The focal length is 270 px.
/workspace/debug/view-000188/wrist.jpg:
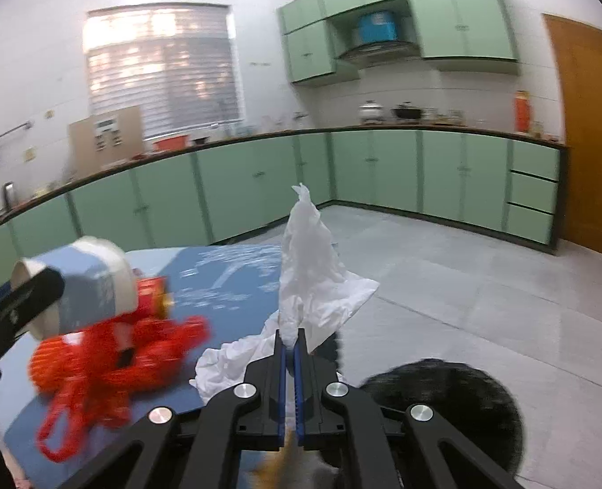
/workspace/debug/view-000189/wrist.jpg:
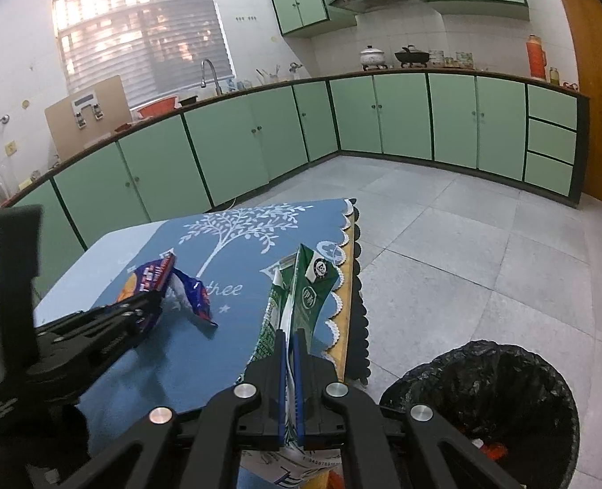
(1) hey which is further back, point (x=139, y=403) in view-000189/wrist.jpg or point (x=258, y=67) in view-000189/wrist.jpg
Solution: point (x=258, y=67) in view-000189/wrist.jpg
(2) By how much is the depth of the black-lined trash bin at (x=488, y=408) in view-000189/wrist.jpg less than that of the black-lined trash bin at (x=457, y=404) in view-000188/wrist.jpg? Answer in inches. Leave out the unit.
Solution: 3.6
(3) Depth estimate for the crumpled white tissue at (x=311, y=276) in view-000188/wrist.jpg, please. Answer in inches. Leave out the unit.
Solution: 5.8
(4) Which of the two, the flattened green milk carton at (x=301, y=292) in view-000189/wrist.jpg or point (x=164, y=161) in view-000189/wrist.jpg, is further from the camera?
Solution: point (x=164, y=161) in view-000189/wrist.jpg
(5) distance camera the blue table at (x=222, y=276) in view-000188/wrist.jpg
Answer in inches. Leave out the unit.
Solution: 18.4
